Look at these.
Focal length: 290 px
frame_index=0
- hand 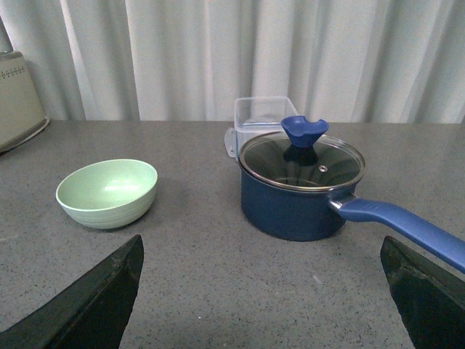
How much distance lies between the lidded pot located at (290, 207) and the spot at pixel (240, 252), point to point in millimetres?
roughly 87 mm
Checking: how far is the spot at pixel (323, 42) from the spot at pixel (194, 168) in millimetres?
roughly 438 mm
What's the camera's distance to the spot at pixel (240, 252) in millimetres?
roughly 369 mm
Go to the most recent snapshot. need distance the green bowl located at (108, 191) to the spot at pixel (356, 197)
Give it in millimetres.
roughly 367 mm
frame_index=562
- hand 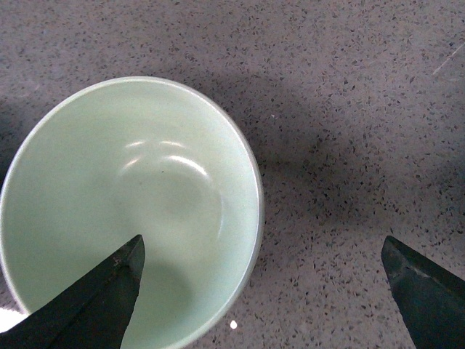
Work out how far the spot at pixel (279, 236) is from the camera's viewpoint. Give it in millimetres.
roughly 177 mm
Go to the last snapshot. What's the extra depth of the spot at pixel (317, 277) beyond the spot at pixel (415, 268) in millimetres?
roughly 87 mm
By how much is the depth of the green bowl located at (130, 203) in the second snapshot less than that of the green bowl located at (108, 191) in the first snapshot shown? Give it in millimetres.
271 mm
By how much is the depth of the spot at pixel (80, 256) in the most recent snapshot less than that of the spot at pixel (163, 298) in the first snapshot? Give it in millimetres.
142 mm
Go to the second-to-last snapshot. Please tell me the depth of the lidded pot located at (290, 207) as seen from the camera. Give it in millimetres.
roughly 353 mm
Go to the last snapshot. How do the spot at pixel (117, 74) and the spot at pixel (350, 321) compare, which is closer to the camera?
the spot at pixel (350, 321)
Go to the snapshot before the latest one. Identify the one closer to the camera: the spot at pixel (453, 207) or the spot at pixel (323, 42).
the spot at pixel (453, 207)
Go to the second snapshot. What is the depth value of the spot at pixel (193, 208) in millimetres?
roughly 185 mm
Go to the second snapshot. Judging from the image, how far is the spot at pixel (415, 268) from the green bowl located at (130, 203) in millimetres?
roughly 161 mm
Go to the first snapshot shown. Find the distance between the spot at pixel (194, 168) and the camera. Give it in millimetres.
roughly 562 mm
